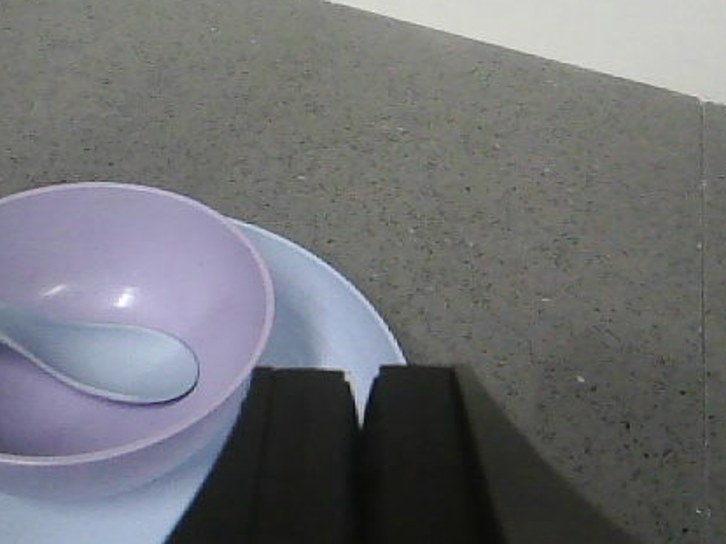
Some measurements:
Q1. Out of the pale blue plate near (317, 315) and the spot at (331, 132), which is closer in?
A1. The pale blue plate near (317, 315)

Q2. What is the depth value of the lavender bowl near (118, 254)?
A2. ~36.5 cm

Q3. Find the depth of the spot at (392, 312).
A3. ~40.8 cm

Q4. Tell me the distance from the viewpoint to the spoon near (125, 359).
A4. ~34.9 cm

Q5. Depth to the spot at (179, 340), please.
A5. ~36.1 cm

Q6. In this photo, does the spot at (125, 133) lie less than 34 cm from the point the shot was taken from? Answer yes or no.
A6. No

Q7. What is the distance between the camera and the spot at (0, 158)?
A7. ~45.2 cm

